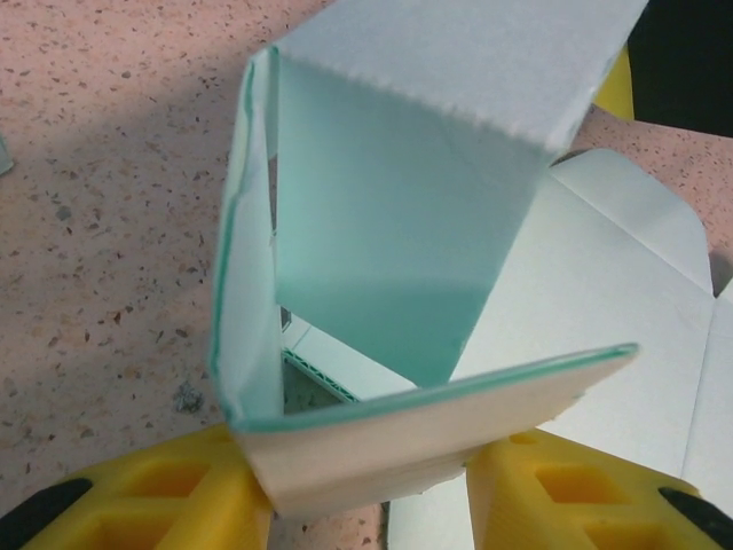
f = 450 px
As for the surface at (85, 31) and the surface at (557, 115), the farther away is the surface at (85, 31).
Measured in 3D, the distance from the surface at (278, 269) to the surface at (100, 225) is eight centimetres.
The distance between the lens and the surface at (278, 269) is nine centimetres.
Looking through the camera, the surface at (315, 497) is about eight centimetres away.
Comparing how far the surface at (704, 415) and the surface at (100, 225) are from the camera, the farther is the surface at (704, 415).
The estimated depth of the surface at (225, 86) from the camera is eighteen centimetres.
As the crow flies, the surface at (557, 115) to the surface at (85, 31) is nineteen centimetres.
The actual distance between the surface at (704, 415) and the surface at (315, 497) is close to seventeen centimetres.
